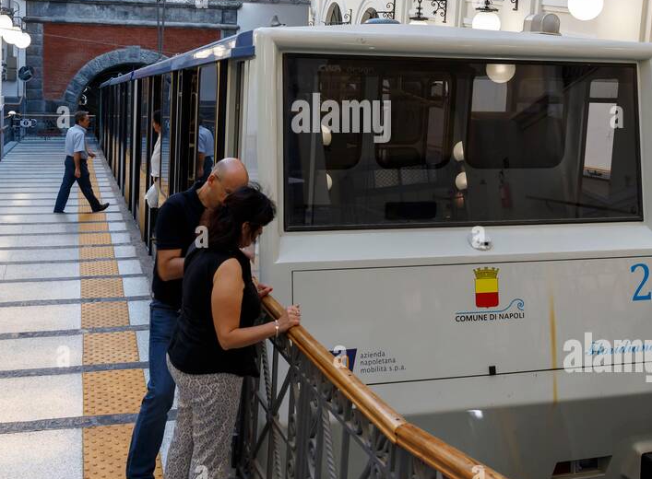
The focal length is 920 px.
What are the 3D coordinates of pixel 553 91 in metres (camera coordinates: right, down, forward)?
(1.20, -0.78, 4.78)

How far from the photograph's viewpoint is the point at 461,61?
4.60 m

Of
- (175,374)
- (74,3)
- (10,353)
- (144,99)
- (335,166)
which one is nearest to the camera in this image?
(175,374)

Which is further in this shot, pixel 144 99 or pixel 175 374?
pixel 144 99

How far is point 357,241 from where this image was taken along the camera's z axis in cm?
441

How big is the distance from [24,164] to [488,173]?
20027 mm

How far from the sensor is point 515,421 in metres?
4.57

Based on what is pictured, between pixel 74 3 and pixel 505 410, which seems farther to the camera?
pixel 74 3

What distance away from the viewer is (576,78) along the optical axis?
4810 mm

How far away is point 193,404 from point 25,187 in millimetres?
14680

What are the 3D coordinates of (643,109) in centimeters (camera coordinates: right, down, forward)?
(171, -70, 490)

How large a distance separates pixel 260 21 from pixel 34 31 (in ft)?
26.0

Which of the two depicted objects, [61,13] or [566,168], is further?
[61,13]

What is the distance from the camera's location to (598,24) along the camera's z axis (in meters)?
12.1

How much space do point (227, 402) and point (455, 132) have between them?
1787mm

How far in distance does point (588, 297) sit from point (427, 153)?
43.0 inches

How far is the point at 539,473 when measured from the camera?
15.9 ft

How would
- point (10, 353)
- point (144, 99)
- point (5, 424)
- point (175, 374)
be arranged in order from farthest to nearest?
1. point (144, 99)
2. point (10, 353)
3. point (5, 424)
4. point (175, 374)

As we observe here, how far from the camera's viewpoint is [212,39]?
3307 cm

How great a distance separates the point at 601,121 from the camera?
192 inches

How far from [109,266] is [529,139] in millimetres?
5866

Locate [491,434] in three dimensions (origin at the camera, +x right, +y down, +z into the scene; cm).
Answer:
(80, 94, 453)

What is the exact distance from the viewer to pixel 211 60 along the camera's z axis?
593 centimetres
